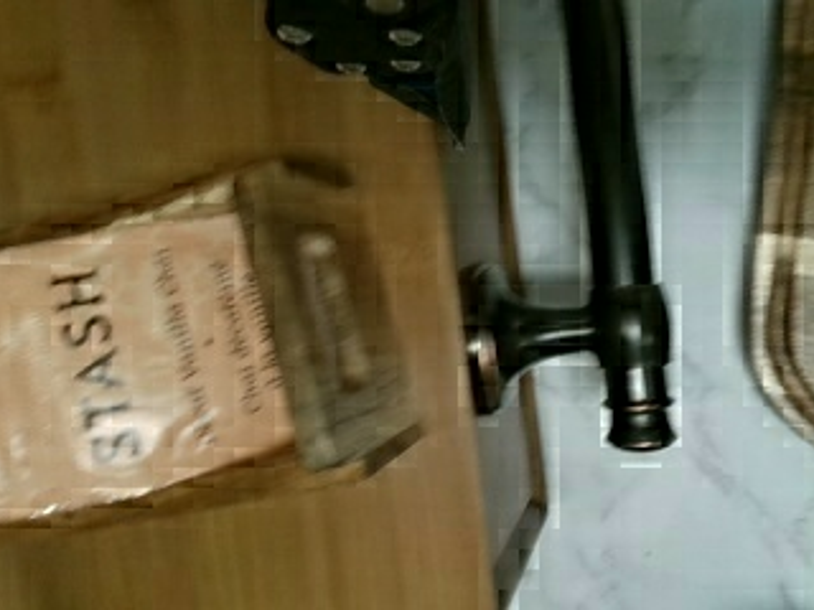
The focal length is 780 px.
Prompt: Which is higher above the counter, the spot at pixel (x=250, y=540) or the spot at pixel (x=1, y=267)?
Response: spot at pixel (x=1, y=267)

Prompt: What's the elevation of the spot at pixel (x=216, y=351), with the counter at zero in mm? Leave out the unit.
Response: 166

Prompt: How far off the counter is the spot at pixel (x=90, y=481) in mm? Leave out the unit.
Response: 181

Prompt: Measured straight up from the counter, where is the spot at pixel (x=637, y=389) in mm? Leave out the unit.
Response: 85

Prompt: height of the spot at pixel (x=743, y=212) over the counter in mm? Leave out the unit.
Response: 0

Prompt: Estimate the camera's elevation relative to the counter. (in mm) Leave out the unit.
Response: 348

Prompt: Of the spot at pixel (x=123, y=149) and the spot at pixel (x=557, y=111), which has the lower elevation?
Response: spot at pixel (x=557, y=111)

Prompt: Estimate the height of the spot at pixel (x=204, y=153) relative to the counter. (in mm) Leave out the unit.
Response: 129

